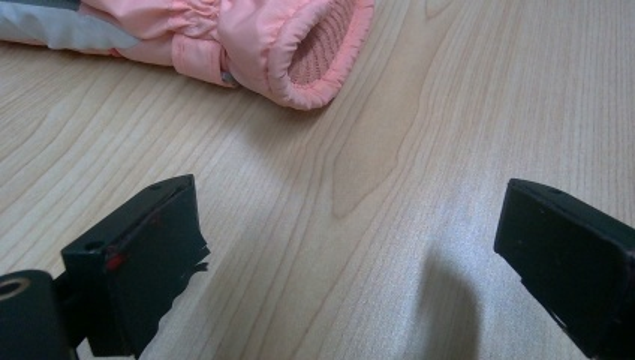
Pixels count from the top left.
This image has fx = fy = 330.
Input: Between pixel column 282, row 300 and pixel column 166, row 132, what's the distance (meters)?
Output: Approximately 0.083 meters.
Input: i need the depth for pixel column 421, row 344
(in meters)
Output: Somewhere near 0.096 meters.
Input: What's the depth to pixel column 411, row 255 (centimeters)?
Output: It's about 10.9 centimeters away.
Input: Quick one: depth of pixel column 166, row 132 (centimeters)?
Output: Around 13.3 centimeters.
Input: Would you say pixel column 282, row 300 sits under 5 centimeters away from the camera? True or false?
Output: false
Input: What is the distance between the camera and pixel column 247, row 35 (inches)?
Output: Around 4.2 inches.
